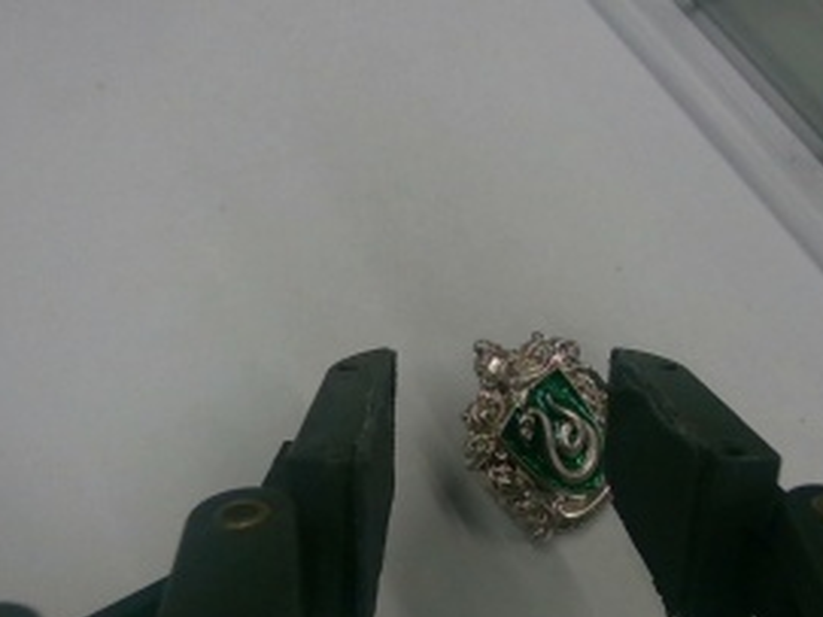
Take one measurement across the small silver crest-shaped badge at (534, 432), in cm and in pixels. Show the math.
True size ≈ 3.8 cm
Edge pixels: (532, 335), (538, 539)
Apparent size = √((538 − 532)² + (539 − 335)²) = 204 px
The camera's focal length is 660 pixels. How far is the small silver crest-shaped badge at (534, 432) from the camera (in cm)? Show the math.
Distance from the camera = focal length × true size ÷ apparent size = 660 × 3.8 ÷ 204 = 12.3 cm
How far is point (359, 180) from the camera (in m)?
0.150
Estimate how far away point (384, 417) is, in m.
0.085
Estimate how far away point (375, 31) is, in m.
0.168
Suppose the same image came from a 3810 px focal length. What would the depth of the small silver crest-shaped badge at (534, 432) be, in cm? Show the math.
Distance from the camera = focal length × true size ÷ apparent size = 3810 × 3.8 ÷ 204 = 71.0 cm
